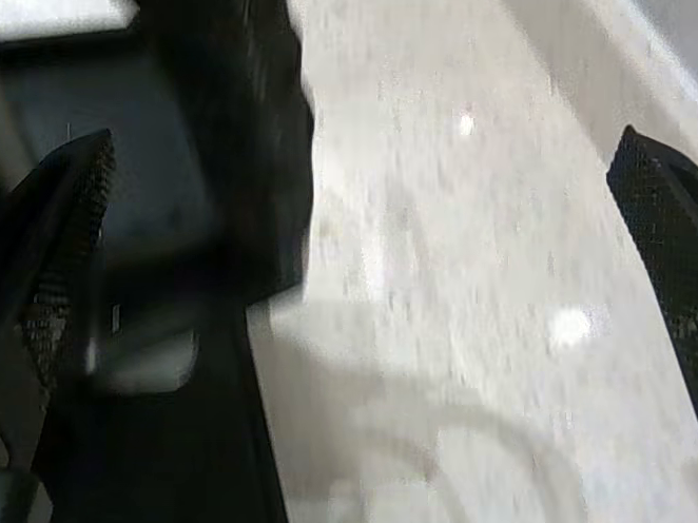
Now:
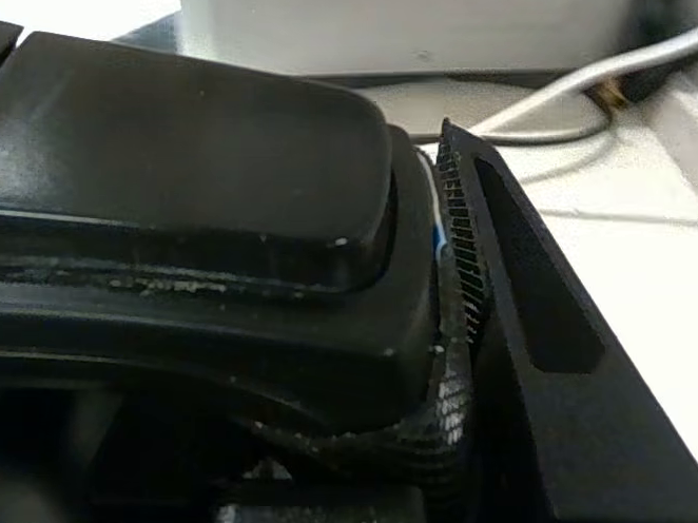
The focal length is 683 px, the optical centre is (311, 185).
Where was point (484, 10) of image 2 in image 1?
out of view
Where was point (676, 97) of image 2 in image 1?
out of view
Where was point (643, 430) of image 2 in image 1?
on the gripper
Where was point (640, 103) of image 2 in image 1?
out of view
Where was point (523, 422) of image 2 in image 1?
on the gripper
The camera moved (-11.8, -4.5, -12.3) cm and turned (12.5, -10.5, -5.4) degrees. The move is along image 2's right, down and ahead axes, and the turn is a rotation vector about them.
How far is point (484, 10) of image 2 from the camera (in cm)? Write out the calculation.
Same point in image 1: out of view, so can't triangulate
Depth ≈ 52.1 cm
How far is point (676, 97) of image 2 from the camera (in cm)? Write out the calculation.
Same point in image 1: out of view, so can't triangulate
Depth ≈ 50.8 cm
